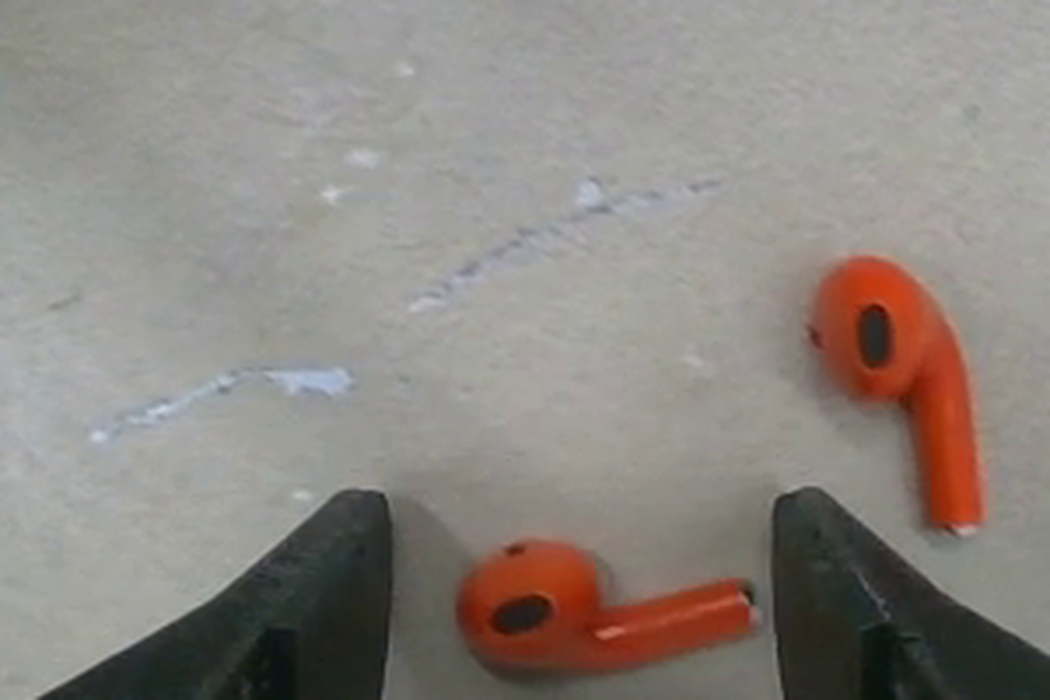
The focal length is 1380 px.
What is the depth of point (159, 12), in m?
0.149
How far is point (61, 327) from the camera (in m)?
0.153
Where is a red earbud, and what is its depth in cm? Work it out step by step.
Position in the image: (533, 607)
Edges: (460, 605), (754, 605)
Span in pixels = 754 - 460 = 294 px
Physical span ≈ 3.2 cm
Distance = focal length · physical span / span in pixels = 1380 · 3.2 / 294 = 15.0 cm
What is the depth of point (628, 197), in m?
0.150
